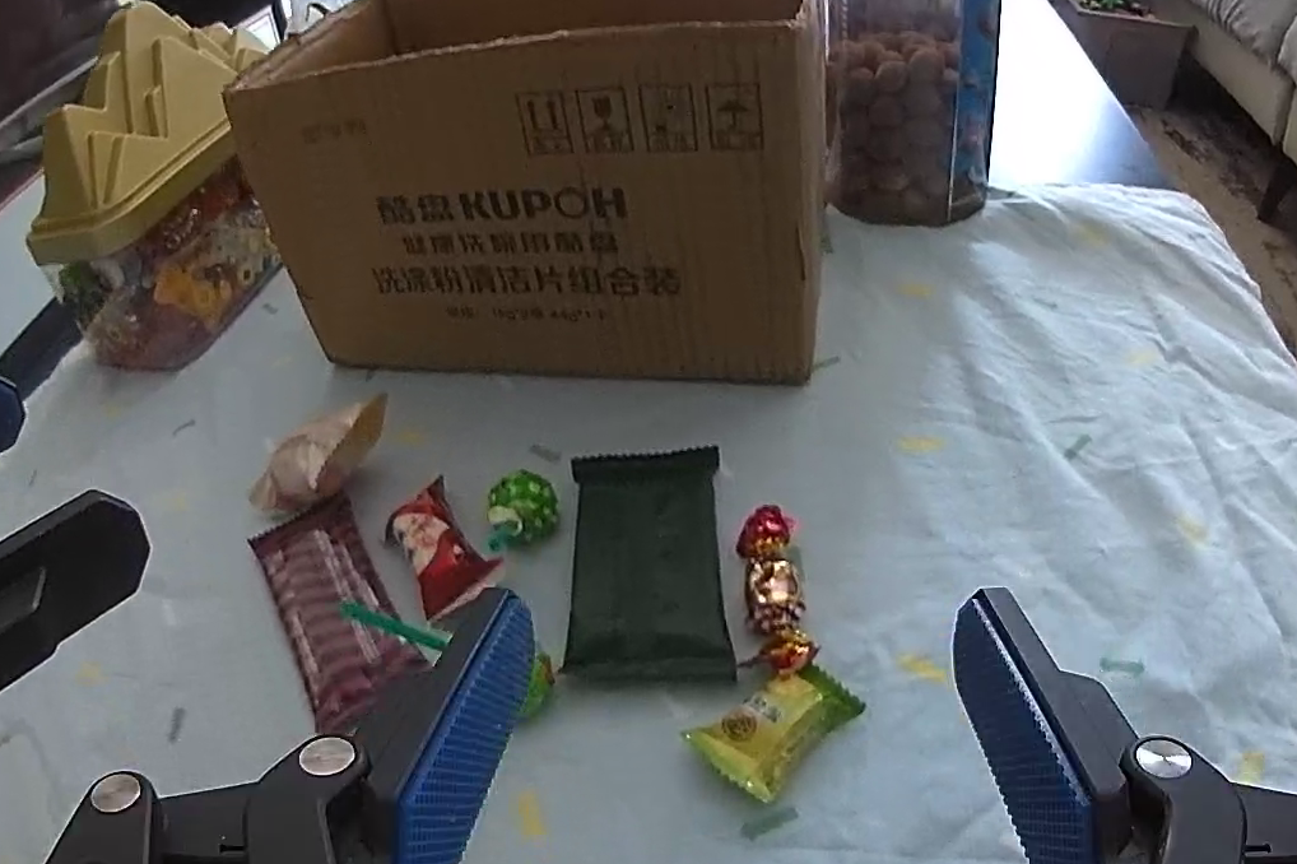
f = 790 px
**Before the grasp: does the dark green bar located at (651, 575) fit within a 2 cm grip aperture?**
No

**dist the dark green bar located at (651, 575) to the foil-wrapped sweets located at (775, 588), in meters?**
About 0.042 m apart.

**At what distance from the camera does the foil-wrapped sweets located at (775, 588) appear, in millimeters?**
It's roughly 224 mm from the lens.

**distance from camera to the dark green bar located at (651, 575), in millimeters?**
Its depth is about 241 mm.

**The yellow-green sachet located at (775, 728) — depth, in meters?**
Estimated at 0.197 m.

